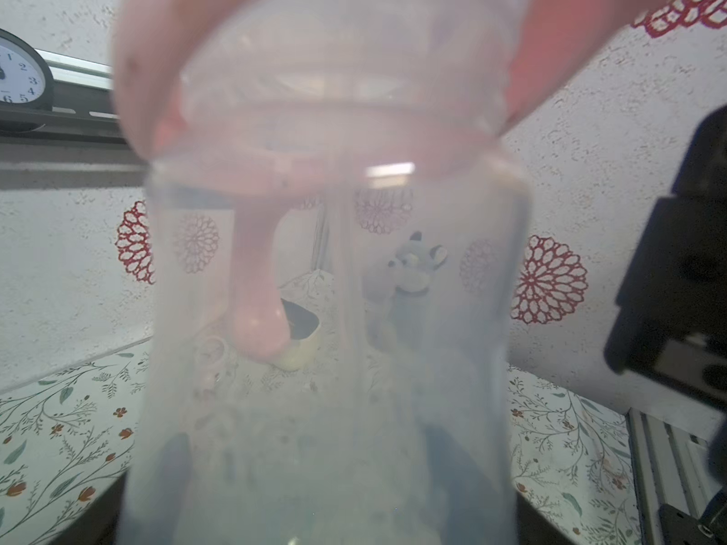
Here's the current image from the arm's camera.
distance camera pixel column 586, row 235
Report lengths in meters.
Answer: The camera is 0.615 m from pixel column 586, row 235.
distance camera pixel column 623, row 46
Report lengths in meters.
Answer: The camera is 0.540 m from pixel column 623, row 46.
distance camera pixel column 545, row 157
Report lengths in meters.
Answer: The camera is 0.616 m from pixel column 545, row 157.
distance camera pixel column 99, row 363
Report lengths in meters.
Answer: The camera is 0.438 m from pixel column 99, row 363.
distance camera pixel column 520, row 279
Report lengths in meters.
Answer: The camera is 0.676 m from pixel column 520, row 279.
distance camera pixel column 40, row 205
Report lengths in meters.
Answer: The camera is 0.366 m from pixel column 40, row 205.
